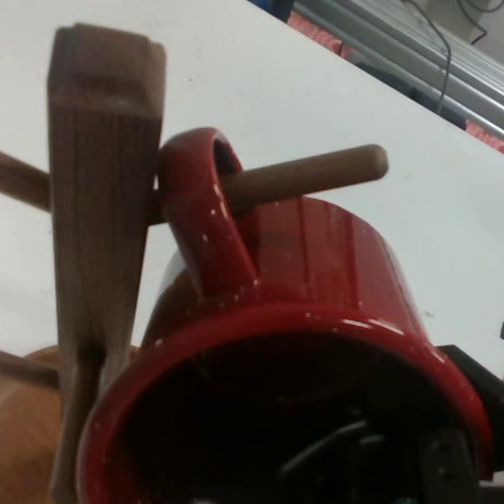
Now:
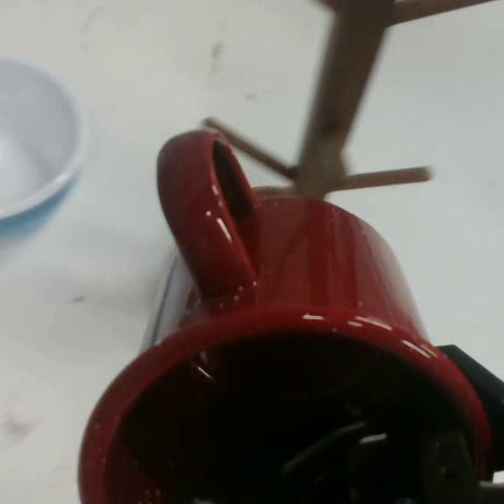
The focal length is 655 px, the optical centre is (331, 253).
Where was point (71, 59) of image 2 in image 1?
out of view
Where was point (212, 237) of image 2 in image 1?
moved
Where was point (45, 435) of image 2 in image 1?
out of view
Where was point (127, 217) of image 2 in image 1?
out of view
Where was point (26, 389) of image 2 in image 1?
out of view
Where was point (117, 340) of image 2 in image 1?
out of view
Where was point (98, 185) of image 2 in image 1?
out of view
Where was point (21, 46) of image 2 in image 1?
out of view
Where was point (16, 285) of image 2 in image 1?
out of view
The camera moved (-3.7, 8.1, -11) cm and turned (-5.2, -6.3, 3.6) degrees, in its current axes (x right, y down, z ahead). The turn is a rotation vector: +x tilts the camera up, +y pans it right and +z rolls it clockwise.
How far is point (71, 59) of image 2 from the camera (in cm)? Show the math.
Same point in image 1: out of view, so can't triangulate
Estimated depth: about 59.2 cm
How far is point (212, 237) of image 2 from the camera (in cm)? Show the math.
Same point in image 1: it moved, so can't triangulate
Estimated depth: about 11.5 cm
